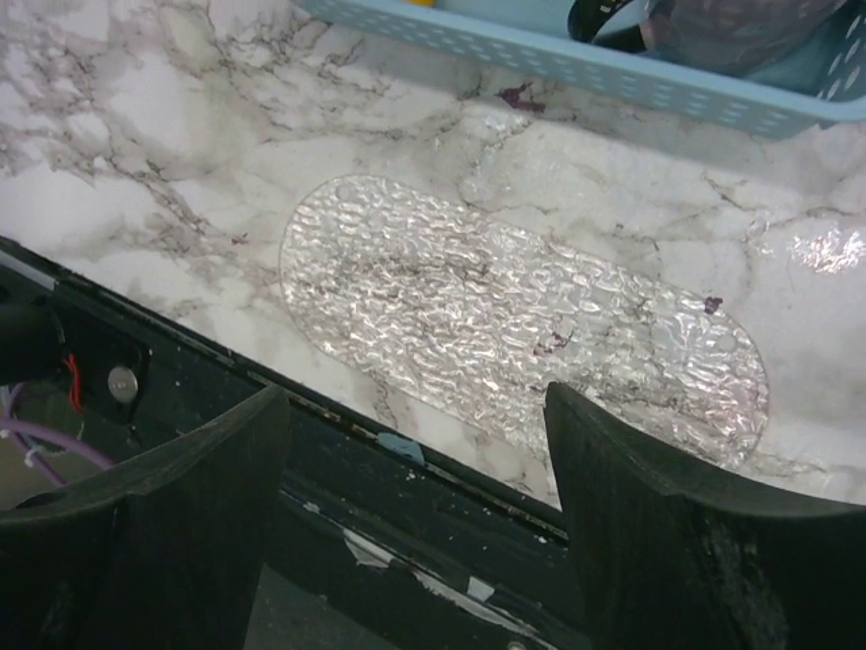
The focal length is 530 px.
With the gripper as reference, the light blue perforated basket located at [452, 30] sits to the right.
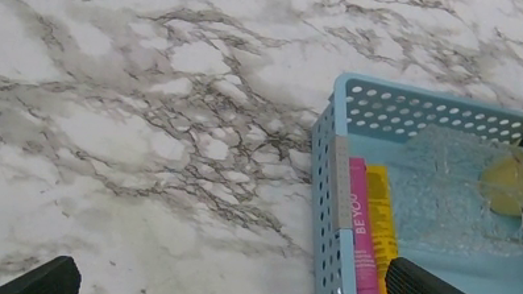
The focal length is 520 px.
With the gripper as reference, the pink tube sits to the right.
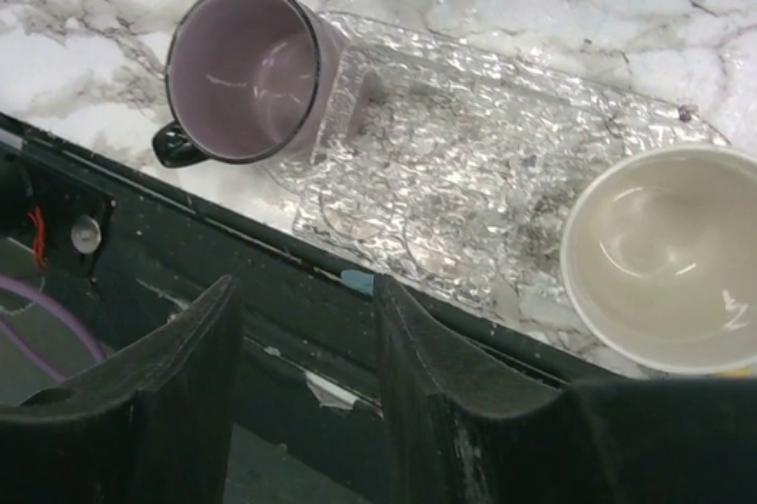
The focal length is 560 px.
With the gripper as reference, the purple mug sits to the left.
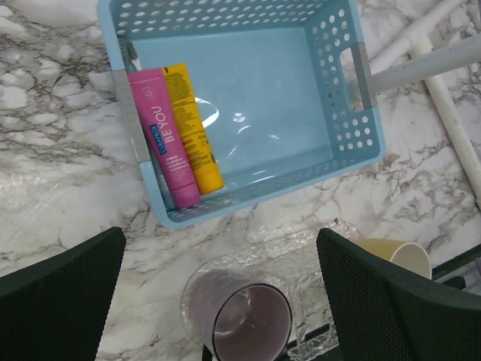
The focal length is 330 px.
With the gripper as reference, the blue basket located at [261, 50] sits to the right.
